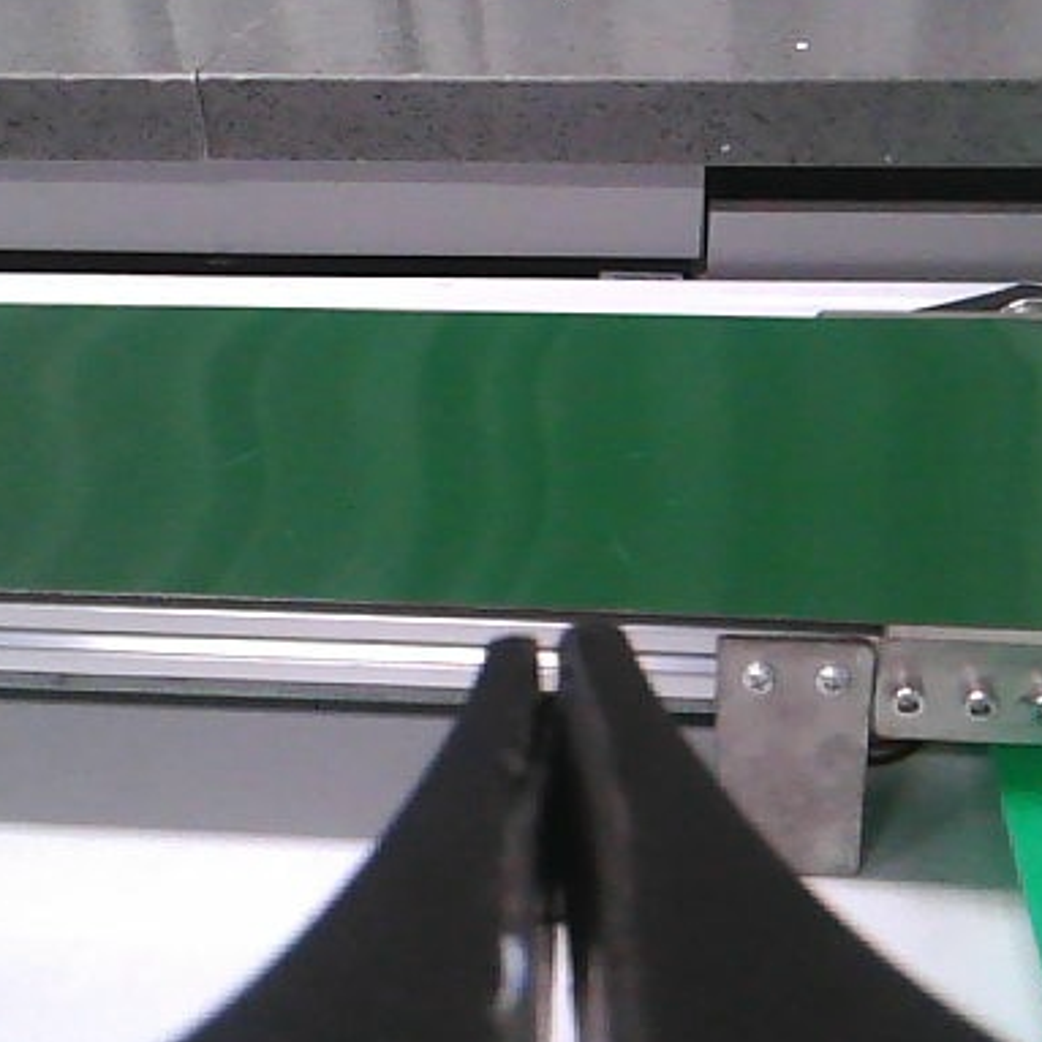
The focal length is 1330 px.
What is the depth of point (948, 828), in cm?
31.5
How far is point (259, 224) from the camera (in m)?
0.605
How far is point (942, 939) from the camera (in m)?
0.289
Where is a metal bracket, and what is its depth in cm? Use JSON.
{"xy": [790, 697], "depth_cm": 28.1}
